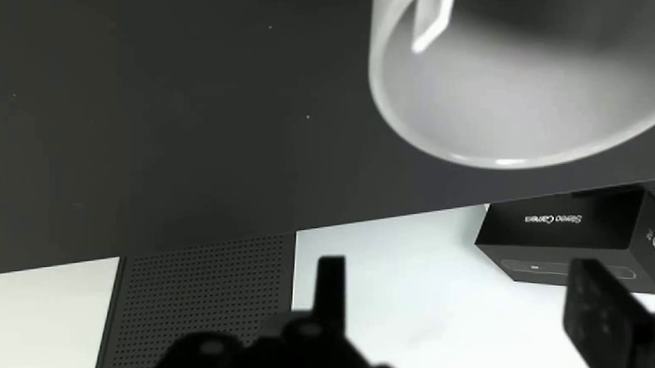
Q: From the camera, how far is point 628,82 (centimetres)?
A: 17.0 cm
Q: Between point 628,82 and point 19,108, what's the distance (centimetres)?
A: 33.8 cm
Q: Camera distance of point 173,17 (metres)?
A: 0.317 m
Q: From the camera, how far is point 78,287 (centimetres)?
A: 108.4 cm
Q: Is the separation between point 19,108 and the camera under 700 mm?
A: yes
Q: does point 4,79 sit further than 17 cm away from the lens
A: yes
